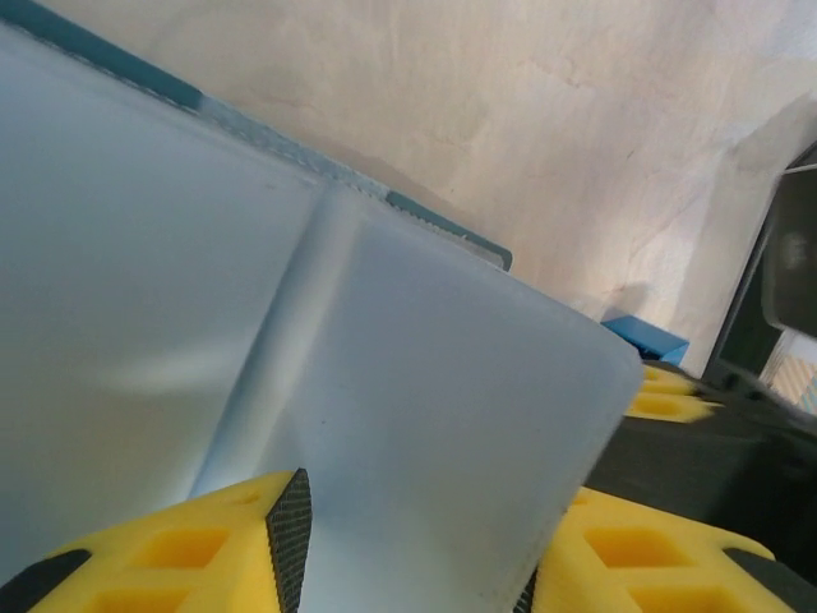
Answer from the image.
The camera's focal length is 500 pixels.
Before approaching the card holder near (383, 383), the arm must first move 0.1 inches to the left and 1.0 inches up.
